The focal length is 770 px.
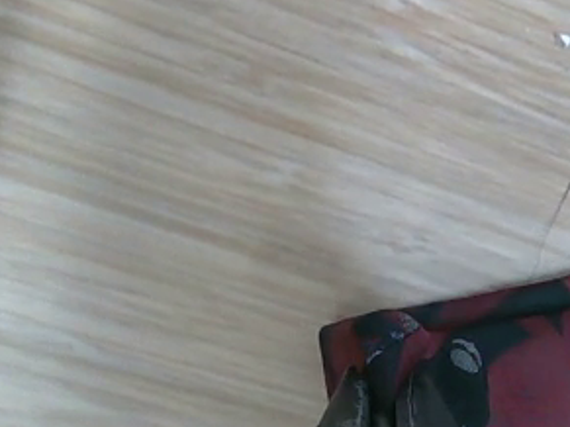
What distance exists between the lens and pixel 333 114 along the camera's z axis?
0.569 feet

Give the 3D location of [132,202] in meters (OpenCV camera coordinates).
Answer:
(-0.032, -0.002, 0.172)

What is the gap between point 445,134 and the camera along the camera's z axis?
174 mm

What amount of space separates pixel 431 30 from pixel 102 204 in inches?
3.20

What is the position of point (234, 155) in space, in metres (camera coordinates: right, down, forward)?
(-0.010, -0.012, 0.173)

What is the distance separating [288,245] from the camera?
0.568 feet

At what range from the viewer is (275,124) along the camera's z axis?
173 millimetres

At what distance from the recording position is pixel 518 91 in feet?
0.572

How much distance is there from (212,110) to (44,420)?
0.076 meters

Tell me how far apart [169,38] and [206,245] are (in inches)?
1.75

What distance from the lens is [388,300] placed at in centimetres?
17.4

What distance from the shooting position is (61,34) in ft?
0.565

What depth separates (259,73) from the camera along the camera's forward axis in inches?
6.82

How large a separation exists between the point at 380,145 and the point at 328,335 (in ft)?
0.144

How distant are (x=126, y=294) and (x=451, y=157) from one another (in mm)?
78

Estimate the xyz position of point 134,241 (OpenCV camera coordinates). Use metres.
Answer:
(-0.032, 0.007, 0.172)

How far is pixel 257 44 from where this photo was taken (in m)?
0.173
